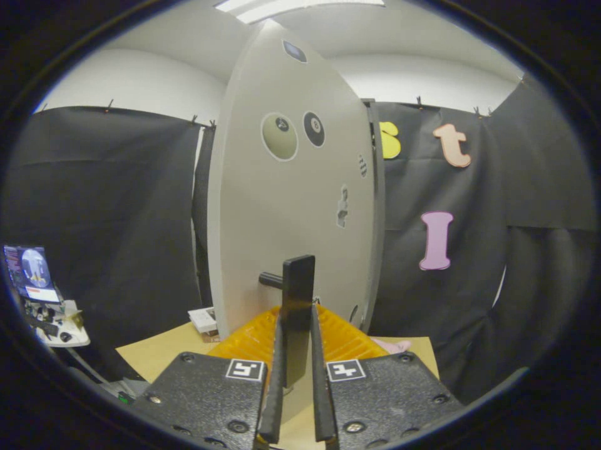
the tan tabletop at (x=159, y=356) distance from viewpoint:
49.7 cm
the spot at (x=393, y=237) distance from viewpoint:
91.6 cm
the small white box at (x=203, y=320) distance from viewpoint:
71.0 cm
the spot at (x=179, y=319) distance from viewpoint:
104.5 cm
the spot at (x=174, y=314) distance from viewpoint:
102.4 cm
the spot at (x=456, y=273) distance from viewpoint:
79.2 cm
